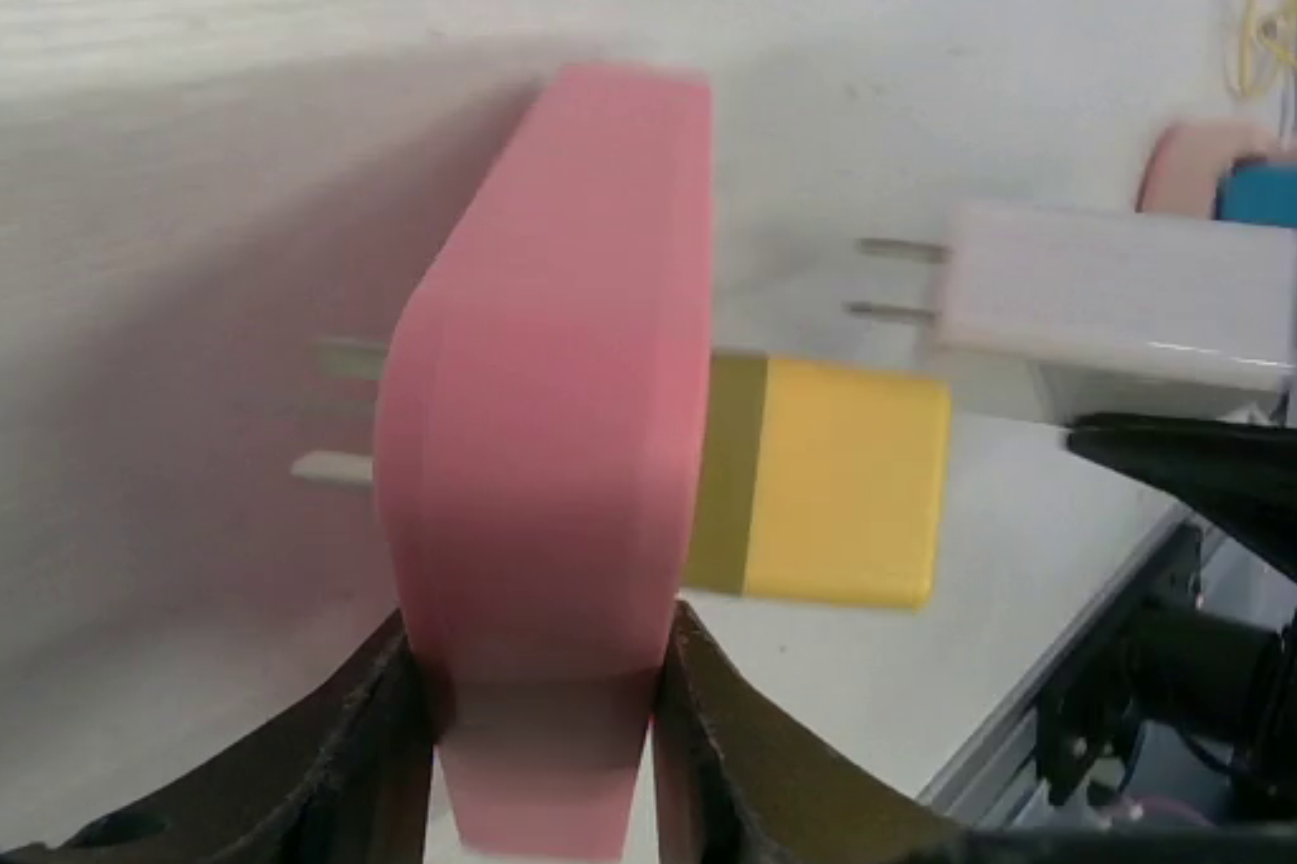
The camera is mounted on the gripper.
**Which is further off, the pink block seen at 540,421 or the white plug seen at 1070,312?
Options: the white plug | the pink block**
the white plug

**Can you tell whether the pink block seen at 540,421 is broader than 6.9 cm?
Options: No | Yes**
No

**Length of the pink block seen at 540,421 (longest side)?
Options: 7.5 cm | 12.3 cm | 20.2 cm**
12.3 cm

